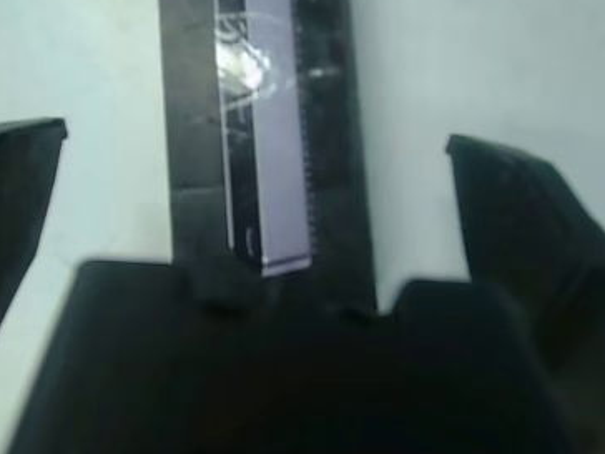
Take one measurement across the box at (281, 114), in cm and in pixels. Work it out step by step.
Real size: about 5.4 cm
Edge pixels: (167, 124), (358, 108)
Size in pixels = sqrt((358 - 167)^2 + (124 - 108)^2) = 192 px
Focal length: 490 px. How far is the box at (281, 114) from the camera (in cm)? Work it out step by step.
Depth = focal length * real size / size in pixels = 490 * 5.4 / 192 = 13.8 cm
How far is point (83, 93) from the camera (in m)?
0.169
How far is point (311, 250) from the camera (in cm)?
13.2
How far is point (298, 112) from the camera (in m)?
0.137
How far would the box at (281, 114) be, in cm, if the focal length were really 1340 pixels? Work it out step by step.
Depth = focal length * real size / size in pixels = 1340 * 5.4 / 192 = 37.7 cm
